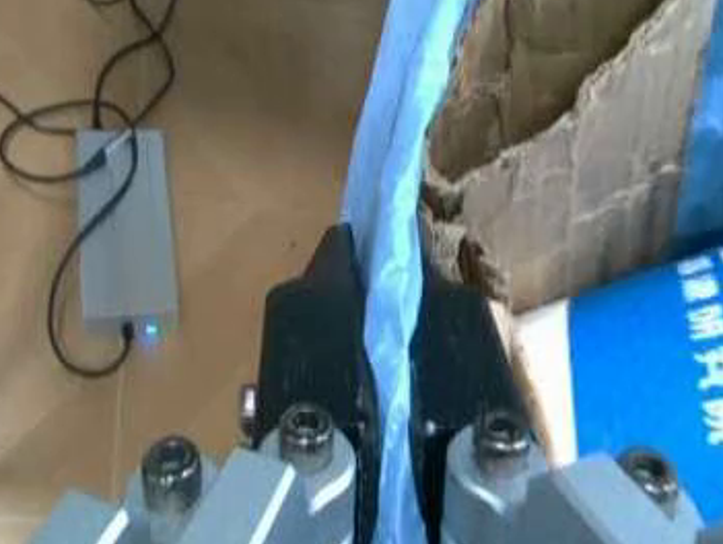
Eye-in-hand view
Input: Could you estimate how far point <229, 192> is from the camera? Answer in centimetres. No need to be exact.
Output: The depth is 111 cm.
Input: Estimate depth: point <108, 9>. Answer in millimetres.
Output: 1187 mm.
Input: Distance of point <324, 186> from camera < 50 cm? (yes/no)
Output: No.
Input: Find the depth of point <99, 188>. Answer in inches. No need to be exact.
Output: I'd estimate 39 in.
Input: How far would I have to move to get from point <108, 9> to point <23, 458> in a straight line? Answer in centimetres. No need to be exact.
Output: It's about 64 cm.
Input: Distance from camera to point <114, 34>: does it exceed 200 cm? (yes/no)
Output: No.
